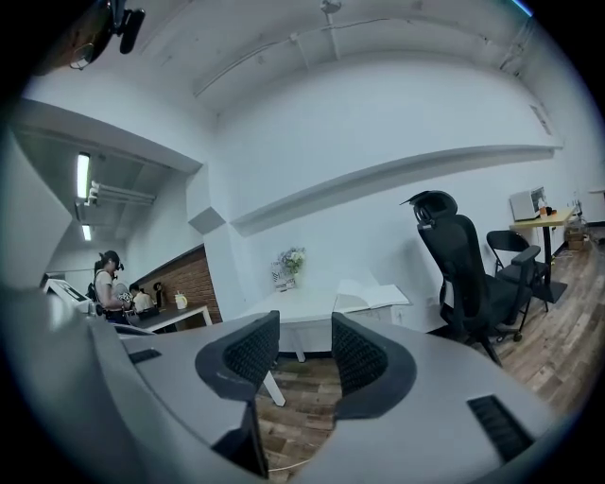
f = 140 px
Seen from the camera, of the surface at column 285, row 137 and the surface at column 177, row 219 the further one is the surface at column 177, row 219.
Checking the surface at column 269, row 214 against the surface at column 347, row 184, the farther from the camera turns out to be the surface at column 269, row 214.
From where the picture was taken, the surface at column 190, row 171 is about 48.3 inches away.
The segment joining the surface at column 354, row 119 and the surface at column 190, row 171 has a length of 67.5 inches.
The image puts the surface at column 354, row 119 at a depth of 36.5 inches.
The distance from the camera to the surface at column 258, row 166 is 46.4 inches.
